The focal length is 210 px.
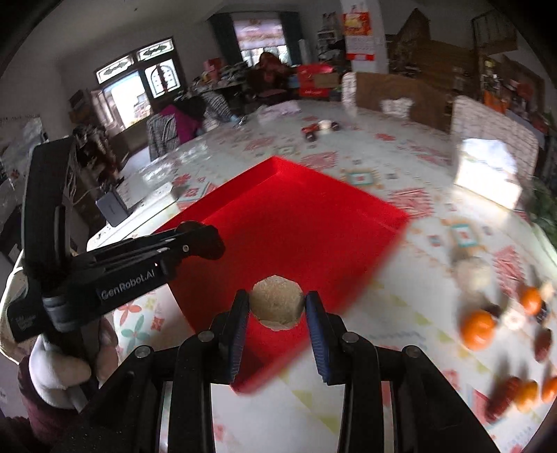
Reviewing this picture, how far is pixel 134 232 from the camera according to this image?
33.8 centimetres

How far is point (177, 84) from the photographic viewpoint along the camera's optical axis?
141.68 inches

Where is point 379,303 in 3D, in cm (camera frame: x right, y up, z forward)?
(9.8, -5.9, 17.9)

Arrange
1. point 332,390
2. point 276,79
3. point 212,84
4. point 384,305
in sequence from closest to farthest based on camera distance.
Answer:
point 332,390 < point 384,305 < point 276,79 < point 212,84

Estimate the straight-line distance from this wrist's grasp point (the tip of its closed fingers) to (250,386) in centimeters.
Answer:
9.0

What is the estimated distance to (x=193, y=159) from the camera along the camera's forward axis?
507mm

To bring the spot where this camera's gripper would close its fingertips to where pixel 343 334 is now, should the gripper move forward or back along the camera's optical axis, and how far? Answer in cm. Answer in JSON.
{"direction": "back", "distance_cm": 5.2}

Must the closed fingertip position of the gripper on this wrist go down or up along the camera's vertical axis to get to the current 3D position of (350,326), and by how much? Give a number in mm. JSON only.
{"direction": "down", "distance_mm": 39}

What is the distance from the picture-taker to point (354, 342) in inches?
2.78

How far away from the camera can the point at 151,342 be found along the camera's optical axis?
0.621 feet

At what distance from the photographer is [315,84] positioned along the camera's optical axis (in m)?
2.129

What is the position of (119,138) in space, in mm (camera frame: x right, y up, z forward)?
(-3308, 2172, 3246)

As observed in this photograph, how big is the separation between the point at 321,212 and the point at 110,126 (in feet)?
16.831

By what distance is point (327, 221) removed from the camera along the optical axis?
0.257 metres

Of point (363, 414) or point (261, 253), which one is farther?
point (261, 253)

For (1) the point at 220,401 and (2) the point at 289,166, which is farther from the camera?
(2) the point at 289,166

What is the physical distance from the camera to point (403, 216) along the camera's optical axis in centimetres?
20.3

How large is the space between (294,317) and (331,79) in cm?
288.3

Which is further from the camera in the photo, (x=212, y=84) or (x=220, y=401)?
(x=212, y=84)

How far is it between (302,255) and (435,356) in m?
0.174

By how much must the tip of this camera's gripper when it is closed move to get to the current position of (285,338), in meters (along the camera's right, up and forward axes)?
(0.008, -0.049, 0.044)

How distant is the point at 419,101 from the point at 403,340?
865 millimetres

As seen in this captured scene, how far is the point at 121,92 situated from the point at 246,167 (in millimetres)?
5146

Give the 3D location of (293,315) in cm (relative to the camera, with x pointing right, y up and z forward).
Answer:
(1.0, -4.1, 11.3)

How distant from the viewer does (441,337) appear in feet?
0.451

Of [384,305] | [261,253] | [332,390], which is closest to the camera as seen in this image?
[332,390]

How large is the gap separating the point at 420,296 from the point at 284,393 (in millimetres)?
155
